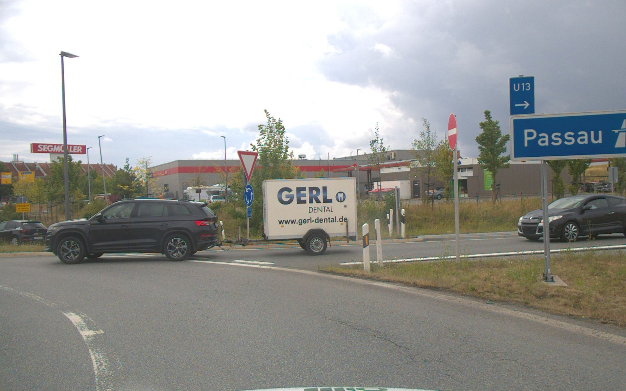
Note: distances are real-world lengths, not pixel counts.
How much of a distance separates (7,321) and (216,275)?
4.39 metres

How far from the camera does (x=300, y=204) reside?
14859 mm

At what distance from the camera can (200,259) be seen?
47.1 ft

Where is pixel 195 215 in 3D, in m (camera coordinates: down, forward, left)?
(0.60, 14.40, 3.35)

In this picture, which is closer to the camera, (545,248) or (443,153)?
(545,248)

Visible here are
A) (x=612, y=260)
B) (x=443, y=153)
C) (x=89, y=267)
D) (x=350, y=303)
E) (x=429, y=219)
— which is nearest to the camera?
(x=350, y=303)

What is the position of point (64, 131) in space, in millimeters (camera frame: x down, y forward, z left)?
(-2162, 19743, 9519)

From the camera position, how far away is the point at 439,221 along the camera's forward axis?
30100 millimetres

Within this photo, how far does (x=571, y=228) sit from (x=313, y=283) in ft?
33.6

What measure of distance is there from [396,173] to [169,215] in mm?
66907

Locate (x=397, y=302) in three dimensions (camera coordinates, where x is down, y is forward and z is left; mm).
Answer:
(1523, 7647, -1160)

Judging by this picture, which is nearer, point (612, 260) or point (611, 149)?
point (611, 149)

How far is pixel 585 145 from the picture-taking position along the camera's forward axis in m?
8.93

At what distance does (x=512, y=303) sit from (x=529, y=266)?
381 cm

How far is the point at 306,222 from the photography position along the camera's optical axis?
14.9 m

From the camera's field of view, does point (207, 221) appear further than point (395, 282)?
Yes

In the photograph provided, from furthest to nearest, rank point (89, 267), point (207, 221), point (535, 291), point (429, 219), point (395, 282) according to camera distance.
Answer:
point (429, 219)
point (207, 221)
point (89, 267)
point (395, 282)
point (535, 291)

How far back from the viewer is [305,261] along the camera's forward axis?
43.6 ft

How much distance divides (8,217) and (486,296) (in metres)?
49.0

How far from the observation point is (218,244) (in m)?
14.6

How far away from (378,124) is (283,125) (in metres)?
10.7

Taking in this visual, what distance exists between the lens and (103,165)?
170 ft

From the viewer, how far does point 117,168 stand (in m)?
73.1
